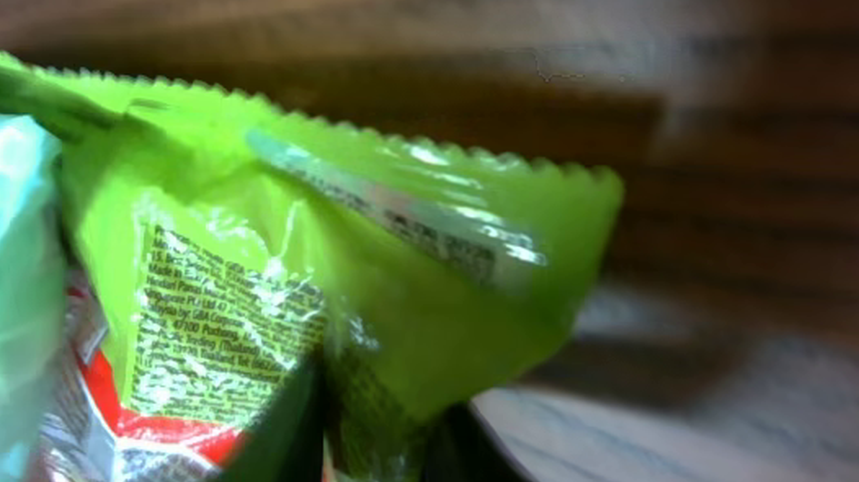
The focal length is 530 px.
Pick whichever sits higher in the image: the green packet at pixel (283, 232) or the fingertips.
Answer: the green packet at pixel (283, 232)
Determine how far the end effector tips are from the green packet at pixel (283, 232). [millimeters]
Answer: 33
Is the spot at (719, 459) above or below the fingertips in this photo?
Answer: below
